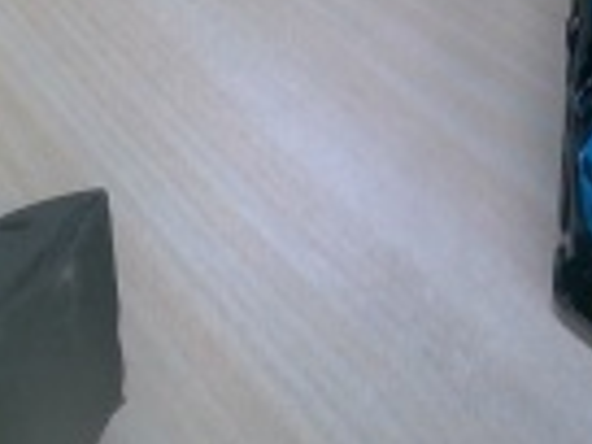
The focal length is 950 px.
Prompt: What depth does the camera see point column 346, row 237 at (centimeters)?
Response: Looks like 15.7 cm.

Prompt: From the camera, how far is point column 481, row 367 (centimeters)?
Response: Depth: 14.1 cm.

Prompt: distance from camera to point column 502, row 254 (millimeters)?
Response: Point column 502, row 254 sits about 149 mm away.

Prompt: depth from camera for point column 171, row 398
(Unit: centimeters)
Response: 14.8 cm.

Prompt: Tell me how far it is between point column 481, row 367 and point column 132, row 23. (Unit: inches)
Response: Approximately 3.9 in.

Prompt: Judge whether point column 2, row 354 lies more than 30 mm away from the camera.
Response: Yep

